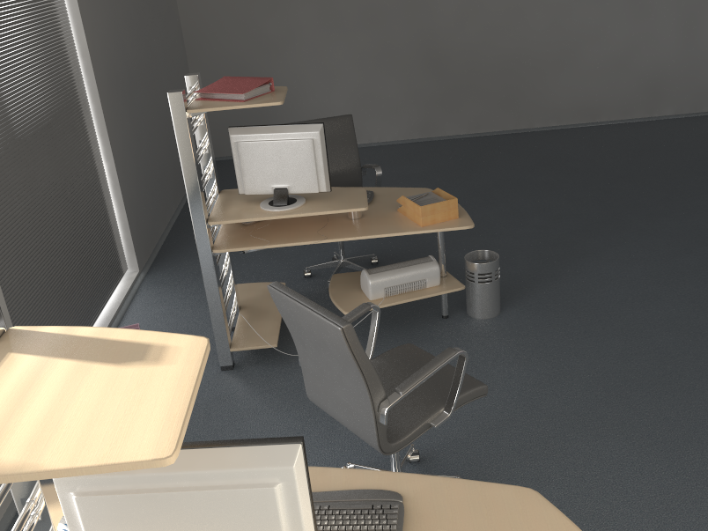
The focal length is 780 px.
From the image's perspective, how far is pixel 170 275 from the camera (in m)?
5.79

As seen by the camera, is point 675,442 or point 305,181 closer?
point 675,442

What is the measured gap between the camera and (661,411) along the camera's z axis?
3.66 m

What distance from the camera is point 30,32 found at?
4.43m

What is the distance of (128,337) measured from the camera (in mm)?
1681

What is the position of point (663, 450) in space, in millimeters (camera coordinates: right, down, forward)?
(1375, 822, 3404)

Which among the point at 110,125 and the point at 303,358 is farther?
the point at 110,125

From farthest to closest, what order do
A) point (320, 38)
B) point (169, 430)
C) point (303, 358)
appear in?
point (320, 38) > point (303, 358) > point (169, 430)

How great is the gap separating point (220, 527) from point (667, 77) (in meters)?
8.13

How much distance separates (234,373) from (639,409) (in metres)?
2.16

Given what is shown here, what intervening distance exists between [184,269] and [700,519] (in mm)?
4003

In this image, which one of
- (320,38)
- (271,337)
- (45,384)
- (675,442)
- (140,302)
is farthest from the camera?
(320,38)

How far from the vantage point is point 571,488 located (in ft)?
10.7

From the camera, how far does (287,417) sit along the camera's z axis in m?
3.95

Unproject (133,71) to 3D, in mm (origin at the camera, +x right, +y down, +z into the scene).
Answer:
(-1707, -1502, 6156)

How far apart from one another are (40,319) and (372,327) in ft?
6.32

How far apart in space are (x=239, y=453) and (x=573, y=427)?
245 centimetres

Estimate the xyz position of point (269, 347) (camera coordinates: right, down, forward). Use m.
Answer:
(-0.47, 0.46, 4.38)

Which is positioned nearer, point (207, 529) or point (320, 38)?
point (207, 529)

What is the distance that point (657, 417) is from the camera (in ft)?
11.9

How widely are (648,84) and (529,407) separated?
19.0 ft

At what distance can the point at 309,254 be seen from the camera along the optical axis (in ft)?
19.3

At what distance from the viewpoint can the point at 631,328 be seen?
4.40m
